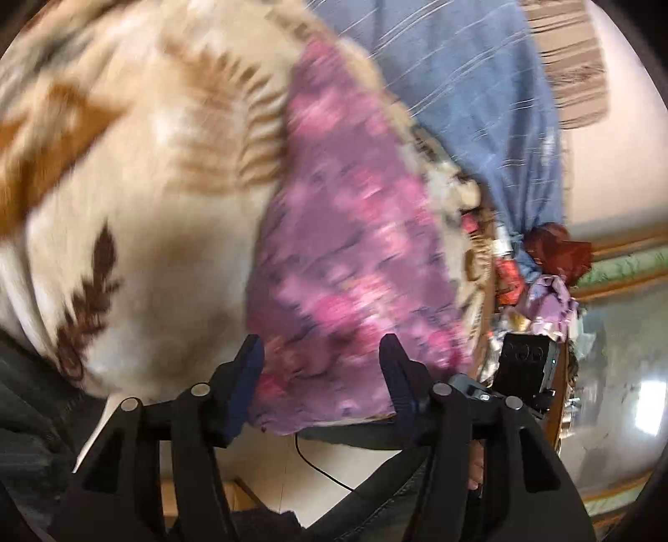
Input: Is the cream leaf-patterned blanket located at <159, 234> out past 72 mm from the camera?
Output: yes
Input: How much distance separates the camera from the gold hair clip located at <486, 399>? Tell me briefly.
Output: There isn't a gold hair clip in this view.
